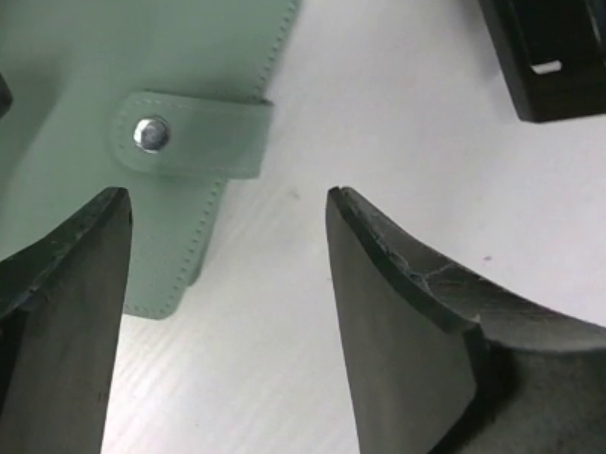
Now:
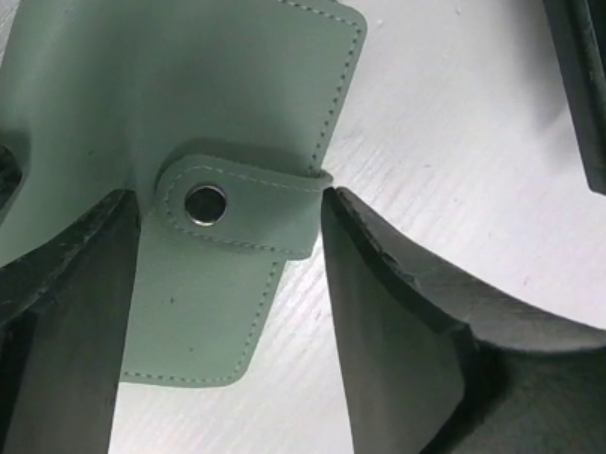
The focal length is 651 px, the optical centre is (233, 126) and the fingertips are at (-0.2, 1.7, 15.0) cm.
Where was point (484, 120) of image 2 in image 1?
[423, 63]
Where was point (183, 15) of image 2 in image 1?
out of view
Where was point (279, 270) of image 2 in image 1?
[221, 190]
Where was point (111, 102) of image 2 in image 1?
[81, 40]
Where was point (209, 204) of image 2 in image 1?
[155, 134]
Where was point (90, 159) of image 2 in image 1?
[61, 88]
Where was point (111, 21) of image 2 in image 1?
out of view
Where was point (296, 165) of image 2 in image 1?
[241, 95]
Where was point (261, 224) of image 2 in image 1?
[205, 148]
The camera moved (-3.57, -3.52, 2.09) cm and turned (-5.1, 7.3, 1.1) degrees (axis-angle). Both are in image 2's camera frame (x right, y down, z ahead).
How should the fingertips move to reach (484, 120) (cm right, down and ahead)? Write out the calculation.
Same point in image 1: (423, 63)
Lens distortion: small
Corrected for the turn = (423, 63) rotated by (5.1, -7.3, -1.1) degrees = (336, 4)
Disparity in x = 336 - 484 = -148 px
Pixels from centre = 336 - 233 = 103 px
Depth = (focal length * move right - pixels from centre * move ahead) / disparity = (651 * (-3.57) - 103 * 2.09) / (-148) = (-2324.07 - 215.27) / (-148) = -2539.34 / (-148) = 17.2 cm
Right of the camera = (x - centre x) * depth / focal length = (484 - 233) * 17.2 / 651 = 6.6 cm
Down from the camera = (y - centre y) * depth / focal length = (120 - 126) * 17.2 / 651 = -0.2 cm
Offset = (right, down, depth) - fingertips = (6.6, -0.2, 17.2) - (-0.2, 1.7, 15.0) = (6.8, -1.9, 2.2) cm
Between the fingers? no
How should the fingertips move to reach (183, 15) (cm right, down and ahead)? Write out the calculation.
Same point in image 1: out of view, so can't triangulate
Estimated depth ≈ 14.2 cm
Right of the camera = (x - centre x) * depth / focal length = (183 - 233) * 14.2 / 651 = -1.1 cm
Down from the camera = (y - centre y) * depth / focal length = (15 - 126) * 14.2 / 651 = -2.4 cm
Offset = (right, down, depth) - fingertips = (-1.1, -2.4, 14.2) - (-0.2, 1.7, 15.0) = (-0.9, -4.1, -0.8) cm
Between the fingers? no
